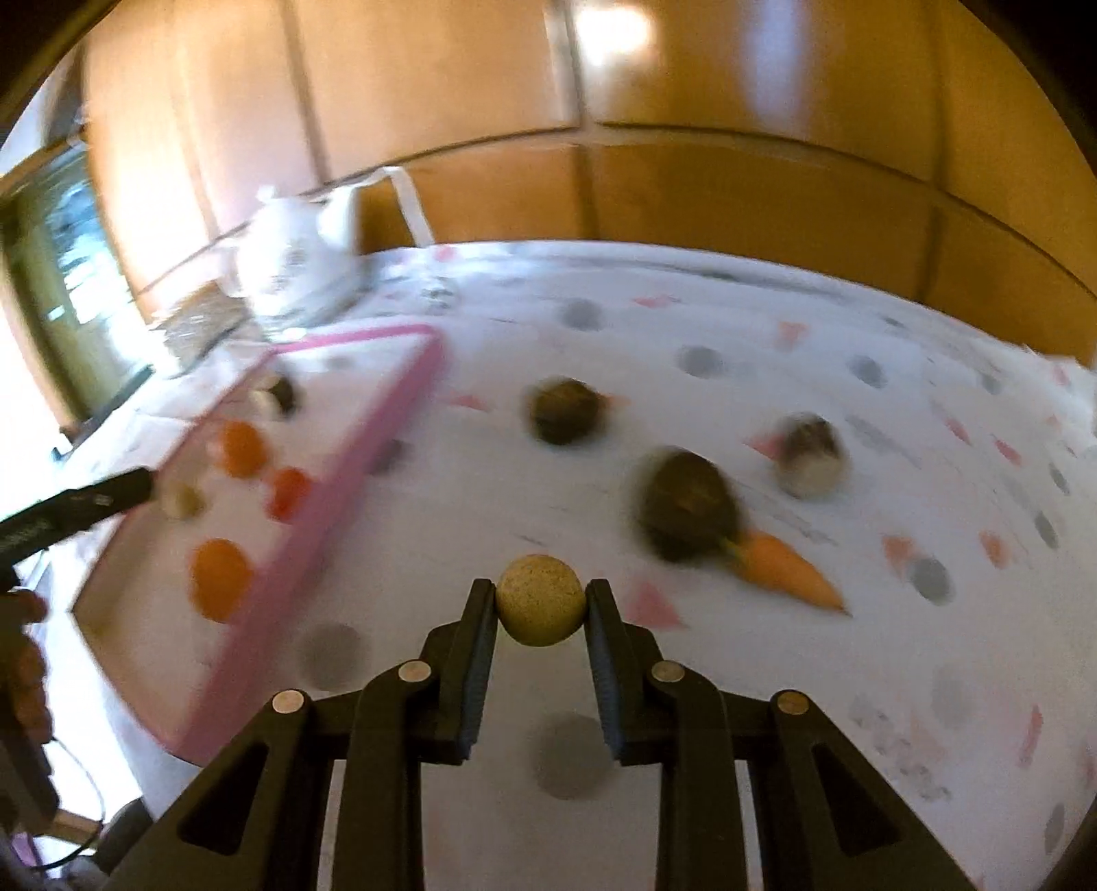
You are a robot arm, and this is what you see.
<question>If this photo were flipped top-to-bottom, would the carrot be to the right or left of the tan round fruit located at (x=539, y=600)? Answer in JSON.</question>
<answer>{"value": "right"}</answer>
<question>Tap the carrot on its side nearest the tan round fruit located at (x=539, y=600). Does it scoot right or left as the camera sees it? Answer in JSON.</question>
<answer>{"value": "right"}</answer>
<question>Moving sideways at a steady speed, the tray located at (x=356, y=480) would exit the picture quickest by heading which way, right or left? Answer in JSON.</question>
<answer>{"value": "left"}</answer>
